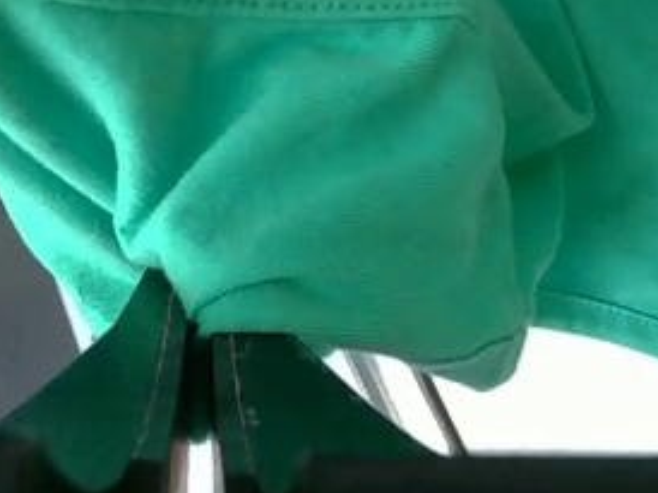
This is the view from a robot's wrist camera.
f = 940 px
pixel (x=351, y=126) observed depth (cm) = 11.5
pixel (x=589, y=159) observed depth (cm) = 21.3
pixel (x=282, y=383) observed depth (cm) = 9.3
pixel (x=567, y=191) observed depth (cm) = 21.7
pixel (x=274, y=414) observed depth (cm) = 8.5
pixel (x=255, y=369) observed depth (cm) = 9.7
